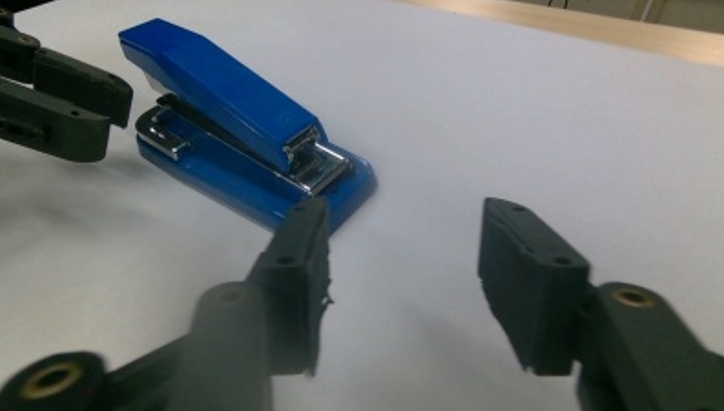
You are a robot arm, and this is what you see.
What distance is there between pixel (51, 313) and the stapler located at (230, 103)? (Unit: mm) Answer in a sentence.
Answer: The real-world distance between pixel (51, 313) and the stapler located at (230, 103) is approximately 105 millimetres.
Straight-line distance, pixel (487, 313) to pixel (509, 386)? (Unit: mm) Tell me briefly.
Answer: distance from pixel (487, 313) to pixel (509, 386) is roughly 24 millimetres
The stapler located at (230, 103) — depth? (Unit: mm) Answer in a sentence.
Answer: The estimated depth of the stapler located at (230, 103) from the camera is 161 millimetres.
how far is it pixel (367, 103) to pixel (717, 210)
(Unit: mm) Tell me briefly.
Answer: The Euclidean distance from pixel (367, 103) to pixel (717, 210) measures 170 millimetres.
What's the distance from my viewpoint to pixel (717, 210)? (Unit: mm) Answer in a sentence.
Answer: From where the picture was taken, pixel (717, 210) is about 154 millimetres away.
What's the depth to pixel (51, 313)? (Unit: mm) Tell me briefly.
Answer: The depth at pixel (51, 313) is 151 millimetres.
